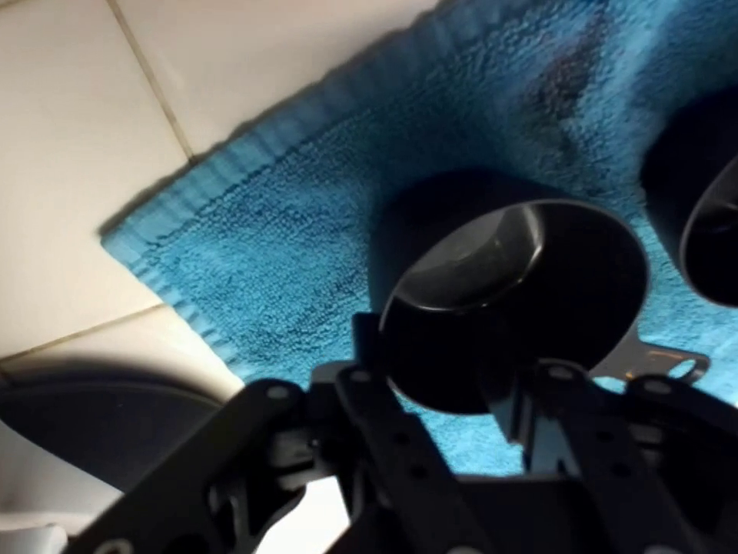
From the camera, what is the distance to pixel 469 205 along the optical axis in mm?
170

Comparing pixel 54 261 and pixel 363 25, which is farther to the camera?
pixel 54 261

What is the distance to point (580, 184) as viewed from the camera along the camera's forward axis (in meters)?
0.211

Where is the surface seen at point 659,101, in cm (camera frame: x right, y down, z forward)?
(9.7, -5.9, 19.8)

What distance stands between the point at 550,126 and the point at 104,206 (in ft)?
0.504

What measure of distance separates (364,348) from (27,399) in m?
0.150

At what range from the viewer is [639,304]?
0.188 meters

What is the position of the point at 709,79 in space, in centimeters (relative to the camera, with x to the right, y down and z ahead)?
(11.2, -6.5, 19.7)

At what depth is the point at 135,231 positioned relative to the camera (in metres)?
0.190

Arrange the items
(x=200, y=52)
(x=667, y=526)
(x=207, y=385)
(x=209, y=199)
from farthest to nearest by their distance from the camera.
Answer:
(x=207, y=385)
(x=209, y=199)
(x=200, y=52)
(x=667, y=526)

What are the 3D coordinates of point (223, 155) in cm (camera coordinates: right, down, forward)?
(-4.8, -4.0, 18.2)

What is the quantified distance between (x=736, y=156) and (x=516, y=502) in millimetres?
146

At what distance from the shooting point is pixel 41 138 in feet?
0.556

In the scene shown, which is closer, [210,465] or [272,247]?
[210,465]

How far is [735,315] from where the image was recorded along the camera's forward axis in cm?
27.3

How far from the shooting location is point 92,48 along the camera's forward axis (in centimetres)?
15.8

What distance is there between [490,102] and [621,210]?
0.243 feet

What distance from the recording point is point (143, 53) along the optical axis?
6.36 inches

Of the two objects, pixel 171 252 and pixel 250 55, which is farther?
pixel 171 252

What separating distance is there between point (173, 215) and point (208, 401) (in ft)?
0.293

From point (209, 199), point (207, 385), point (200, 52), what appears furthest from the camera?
point (207, 385)

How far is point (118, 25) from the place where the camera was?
15.6 cm

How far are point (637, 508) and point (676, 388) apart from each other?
0.169 feet
